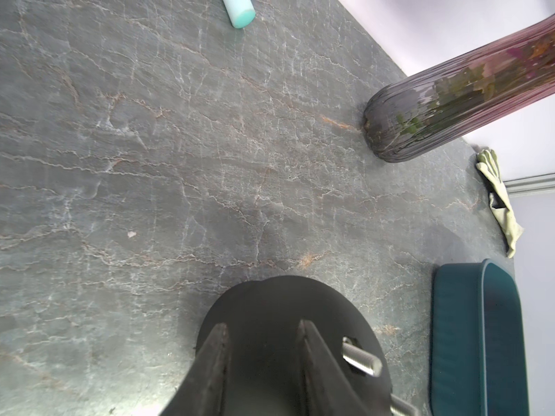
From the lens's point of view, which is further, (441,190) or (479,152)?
(479,152)

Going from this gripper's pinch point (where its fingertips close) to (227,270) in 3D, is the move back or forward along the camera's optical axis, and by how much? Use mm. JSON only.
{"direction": "forward", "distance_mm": 109}

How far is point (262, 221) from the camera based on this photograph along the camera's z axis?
0.23 m

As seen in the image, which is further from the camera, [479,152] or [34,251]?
[479,152]

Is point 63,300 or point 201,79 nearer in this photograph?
point 63,300

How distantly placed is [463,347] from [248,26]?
0.46 m

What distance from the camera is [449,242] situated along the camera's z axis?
455 millimetres

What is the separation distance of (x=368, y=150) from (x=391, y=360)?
0.26m

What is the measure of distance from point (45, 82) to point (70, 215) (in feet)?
0.28

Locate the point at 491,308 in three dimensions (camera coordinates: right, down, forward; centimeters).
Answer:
(37.1, 16.5, 44.3)

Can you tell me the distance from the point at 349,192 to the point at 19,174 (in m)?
0.31

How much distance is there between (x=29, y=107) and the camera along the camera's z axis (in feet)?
0.46

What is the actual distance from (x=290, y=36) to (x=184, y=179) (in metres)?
0.22

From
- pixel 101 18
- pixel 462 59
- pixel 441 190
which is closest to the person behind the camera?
pixel 101 18

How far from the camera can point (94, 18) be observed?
0.17m

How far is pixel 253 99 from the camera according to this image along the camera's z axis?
0.24m

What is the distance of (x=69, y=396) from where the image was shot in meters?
0.14

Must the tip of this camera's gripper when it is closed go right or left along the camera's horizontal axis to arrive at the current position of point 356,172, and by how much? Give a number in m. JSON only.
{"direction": "right", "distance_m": 0.112}

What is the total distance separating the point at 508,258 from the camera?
63.3cm

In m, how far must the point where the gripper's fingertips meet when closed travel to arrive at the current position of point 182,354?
0.12

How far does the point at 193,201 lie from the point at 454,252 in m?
0.48

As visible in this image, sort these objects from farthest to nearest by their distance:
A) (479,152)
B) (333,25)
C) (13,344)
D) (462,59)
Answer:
1. (479,152)
2. (333,25)
3. (462,59)
4. (13,344)

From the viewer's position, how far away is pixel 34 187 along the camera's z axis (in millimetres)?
137

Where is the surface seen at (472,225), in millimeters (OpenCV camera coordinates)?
(409, 35, 530)

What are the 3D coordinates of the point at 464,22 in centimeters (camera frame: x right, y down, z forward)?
(29.7, -27.9, 39.7)

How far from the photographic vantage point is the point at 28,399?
12.6 centimetres

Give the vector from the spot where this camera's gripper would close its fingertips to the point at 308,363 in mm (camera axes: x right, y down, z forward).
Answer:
(18, -1, -16)
